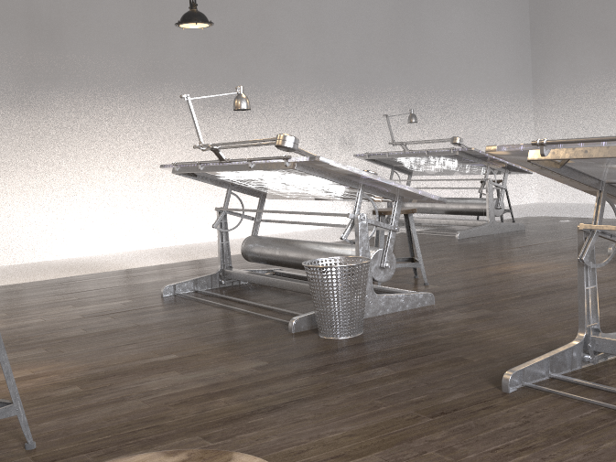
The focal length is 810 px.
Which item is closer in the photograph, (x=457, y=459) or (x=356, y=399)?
(x=457, y=459)

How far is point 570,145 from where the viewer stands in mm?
2731

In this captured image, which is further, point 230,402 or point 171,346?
point 171,346

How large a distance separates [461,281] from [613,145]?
3001mm

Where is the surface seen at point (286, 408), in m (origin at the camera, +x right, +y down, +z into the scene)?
(-0.07, 0.64, 2.99)

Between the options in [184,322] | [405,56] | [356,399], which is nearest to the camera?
[356,399]

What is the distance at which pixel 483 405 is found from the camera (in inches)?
112

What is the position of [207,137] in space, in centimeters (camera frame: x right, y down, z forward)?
(-116, -108, 945)

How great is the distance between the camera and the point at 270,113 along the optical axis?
32.4ft

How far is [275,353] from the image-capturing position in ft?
12.6

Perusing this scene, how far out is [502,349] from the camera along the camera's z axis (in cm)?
359

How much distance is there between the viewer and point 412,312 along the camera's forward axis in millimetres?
4568

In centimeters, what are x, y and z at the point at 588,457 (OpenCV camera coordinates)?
(81, 65, 230)

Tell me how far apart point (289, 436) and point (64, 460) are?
0.71m

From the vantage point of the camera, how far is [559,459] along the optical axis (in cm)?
231

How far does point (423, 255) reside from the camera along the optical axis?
6.98m

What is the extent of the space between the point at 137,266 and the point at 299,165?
12.0 feet

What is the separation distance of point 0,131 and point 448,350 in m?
6.11

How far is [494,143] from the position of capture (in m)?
11.9

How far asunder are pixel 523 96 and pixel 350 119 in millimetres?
3299

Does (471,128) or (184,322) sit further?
(471,128)

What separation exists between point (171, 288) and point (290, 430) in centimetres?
315

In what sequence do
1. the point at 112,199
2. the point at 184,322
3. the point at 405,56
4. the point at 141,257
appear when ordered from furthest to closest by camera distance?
the point at 405,56 > the point at 112,199 > the point at 141,257 > the point at 184,322
